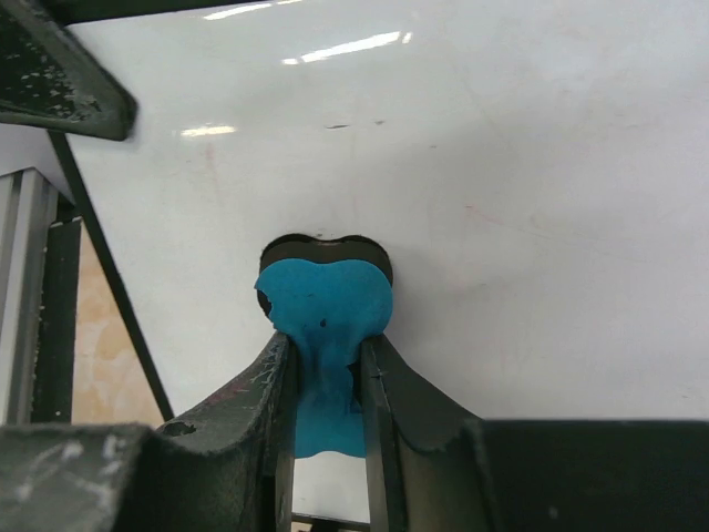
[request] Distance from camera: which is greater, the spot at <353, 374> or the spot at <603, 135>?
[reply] spot at <353, 374>
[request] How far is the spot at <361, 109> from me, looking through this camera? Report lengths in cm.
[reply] 11.8
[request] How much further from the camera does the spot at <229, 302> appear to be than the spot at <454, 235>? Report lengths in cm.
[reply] 3.2
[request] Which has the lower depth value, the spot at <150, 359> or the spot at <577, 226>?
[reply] spot at <577, 226>
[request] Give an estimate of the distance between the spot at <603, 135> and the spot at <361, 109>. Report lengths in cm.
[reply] 5.5
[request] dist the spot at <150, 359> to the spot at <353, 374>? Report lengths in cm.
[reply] 9.4
